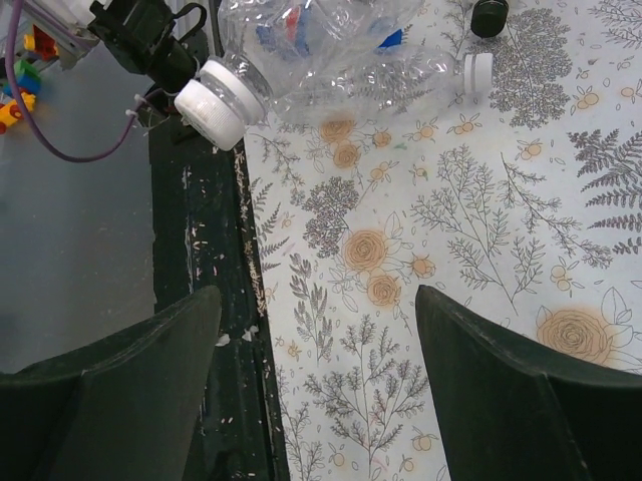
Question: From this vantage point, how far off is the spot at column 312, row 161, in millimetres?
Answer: 417 mm

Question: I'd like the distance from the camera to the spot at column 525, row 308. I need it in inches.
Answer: 11.3 in

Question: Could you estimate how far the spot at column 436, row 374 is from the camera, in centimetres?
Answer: 12.3 cm

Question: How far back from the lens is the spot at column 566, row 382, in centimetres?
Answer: 6.1 cm

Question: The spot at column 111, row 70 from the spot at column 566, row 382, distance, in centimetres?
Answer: 80.1 cm

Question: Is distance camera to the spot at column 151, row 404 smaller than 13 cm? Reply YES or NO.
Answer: YES

